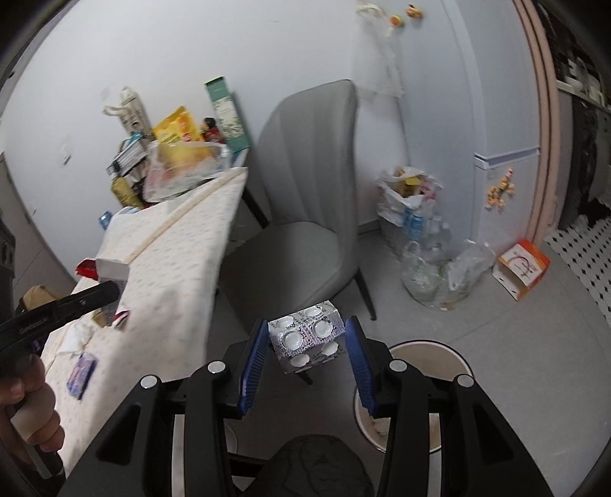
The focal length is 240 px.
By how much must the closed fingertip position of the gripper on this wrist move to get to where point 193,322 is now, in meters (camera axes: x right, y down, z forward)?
(-0.124, 0.029, 0.101)

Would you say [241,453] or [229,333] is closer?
[241,453]

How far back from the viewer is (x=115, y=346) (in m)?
0.223

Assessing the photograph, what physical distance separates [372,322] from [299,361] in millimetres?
896

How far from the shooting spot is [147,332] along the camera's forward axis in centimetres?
22.4

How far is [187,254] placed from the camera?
1.065 ft

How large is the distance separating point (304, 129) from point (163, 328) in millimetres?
677

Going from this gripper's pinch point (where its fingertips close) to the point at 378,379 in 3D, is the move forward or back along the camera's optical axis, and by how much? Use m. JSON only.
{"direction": "back", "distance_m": 0.058}

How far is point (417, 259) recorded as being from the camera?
819 millimetres

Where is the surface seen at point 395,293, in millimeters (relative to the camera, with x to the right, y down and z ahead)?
(415, 142, 1019)

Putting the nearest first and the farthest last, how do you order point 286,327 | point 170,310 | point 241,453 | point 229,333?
point 286,327
point 170,310
point 241,453
point 229,333

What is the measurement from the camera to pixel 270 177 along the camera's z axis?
2.675 feet

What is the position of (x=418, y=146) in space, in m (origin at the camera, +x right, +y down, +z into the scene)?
(0.529, -0.539, 0.910)

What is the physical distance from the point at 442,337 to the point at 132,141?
1560 mm

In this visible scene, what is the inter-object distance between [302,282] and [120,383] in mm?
511

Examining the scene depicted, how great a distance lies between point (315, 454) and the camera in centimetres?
26.5

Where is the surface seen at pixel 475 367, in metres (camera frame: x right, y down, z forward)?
(0.631, 0.391, 0.635)

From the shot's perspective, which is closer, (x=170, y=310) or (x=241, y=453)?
(x=170, y=310)

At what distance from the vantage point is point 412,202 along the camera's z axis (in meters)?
0.865

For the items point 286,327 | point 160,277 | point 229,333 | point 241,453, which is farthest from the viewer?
point 229,333

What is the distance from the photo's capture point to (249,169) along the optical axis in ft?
3.331

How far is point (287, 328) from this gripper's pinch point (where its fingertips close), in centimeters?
1.4

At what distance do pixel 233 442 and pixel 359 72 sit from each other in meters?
1.678

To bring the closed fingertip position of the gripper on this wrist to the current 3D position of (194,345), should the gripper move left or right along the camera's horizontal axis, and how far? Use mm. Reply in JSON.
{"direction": "left", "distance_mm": 118}

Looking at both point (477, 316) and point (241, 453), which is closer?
point (241, 453)

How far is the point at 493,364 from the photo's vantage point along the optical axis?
1.989 feet

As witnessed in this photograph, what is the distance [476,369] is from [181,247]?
97.8cm
